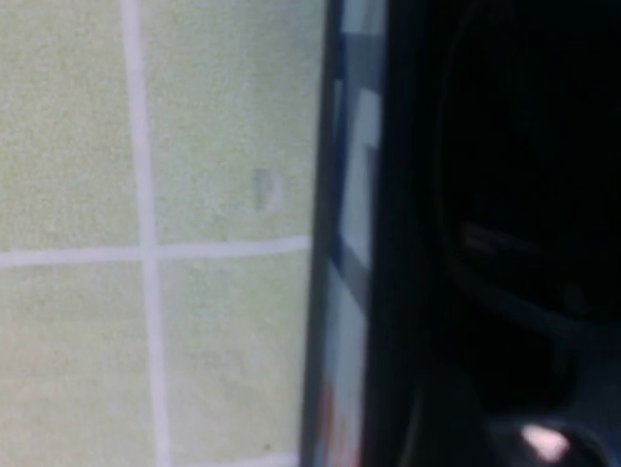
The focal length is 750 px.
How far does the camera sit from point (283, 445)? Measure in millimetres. Looks like 169 millimetres.
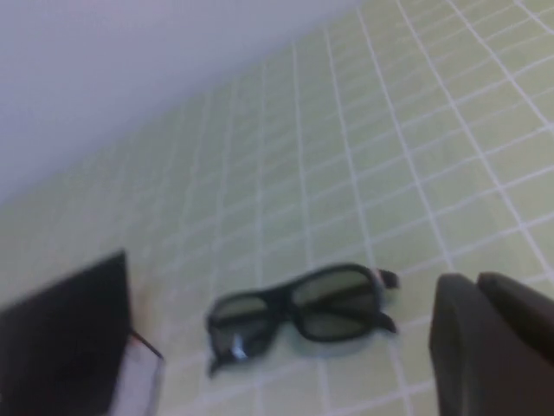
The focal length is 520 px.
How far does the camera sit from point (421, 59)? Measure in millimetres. Looks like 563 millimetres.
